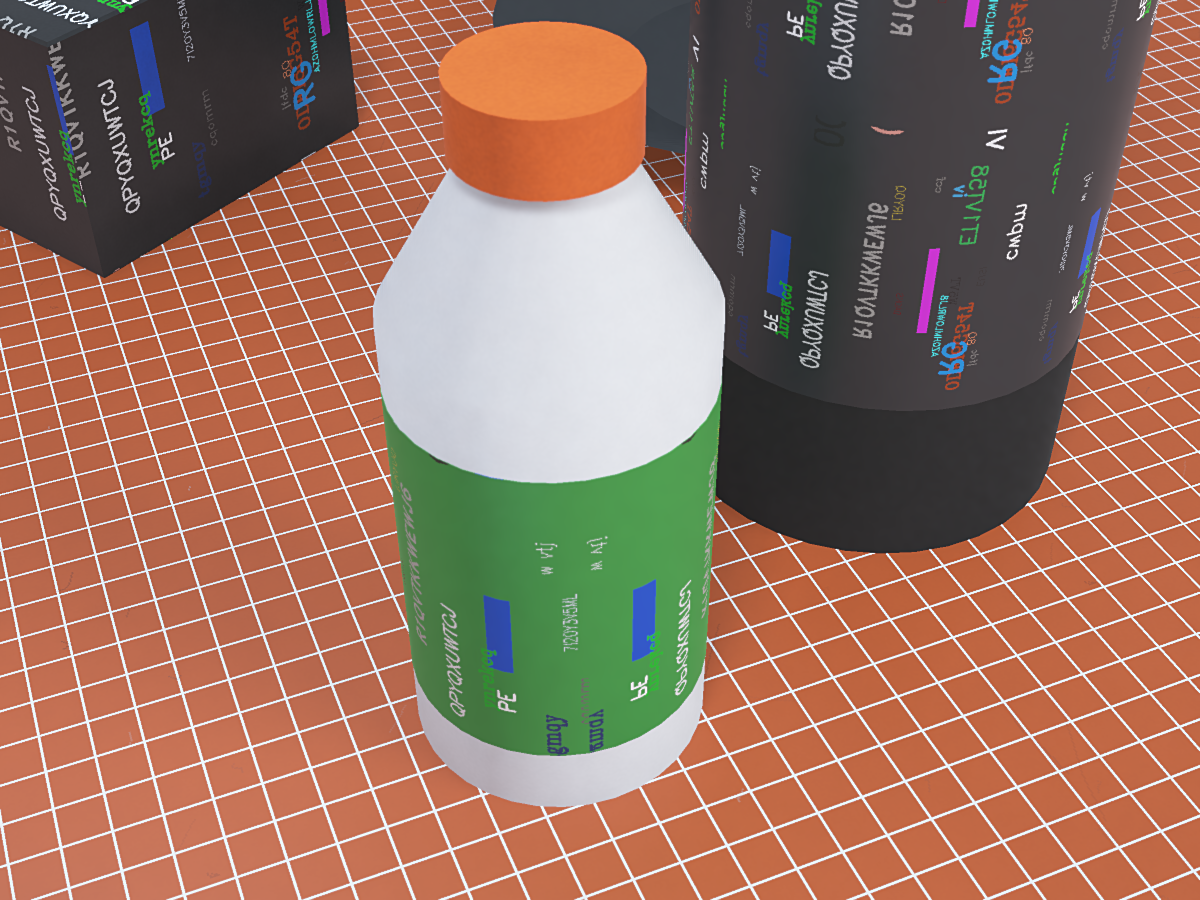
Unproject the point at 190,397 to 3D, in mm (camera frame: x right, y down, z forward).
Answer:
(-99, -13, 393)

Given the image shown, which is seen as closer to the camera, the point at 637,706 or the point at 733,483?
the point at 637,706

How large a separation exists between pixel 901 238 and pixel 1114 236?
0.17 m

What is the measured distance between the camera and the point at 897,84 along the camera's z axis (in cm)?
28.0

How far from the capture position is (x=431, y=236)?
0.803 ft

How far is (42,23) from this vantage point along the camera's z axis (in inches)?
15.53

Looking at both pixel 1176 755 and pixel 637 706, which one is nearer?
pixel 637 706

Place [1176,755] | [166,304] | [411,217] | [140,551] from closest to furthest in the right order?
[1176,755], [140,551], [166,304], [411,217]

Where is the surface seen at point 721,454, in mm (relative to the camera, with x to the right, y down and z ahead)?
(27, 1, 357)

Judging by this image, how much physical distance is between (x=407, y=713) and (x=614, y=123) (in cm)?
13.9

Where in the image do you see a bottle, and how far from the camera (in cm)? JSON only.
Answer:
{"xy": [552, 427], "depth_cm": 24.1}

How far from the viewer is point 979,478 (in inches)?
13.51

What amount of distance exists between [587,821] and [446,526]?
0.07 meters

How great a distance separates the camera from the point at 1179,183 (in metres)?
0.47

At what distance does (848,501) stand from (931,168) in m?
0.08

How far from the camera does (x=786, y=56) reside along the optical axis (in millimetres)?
287

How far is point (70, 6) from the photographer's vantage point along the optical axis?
40.2 cm

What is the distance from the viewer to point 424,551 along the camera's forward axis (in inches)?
10.68
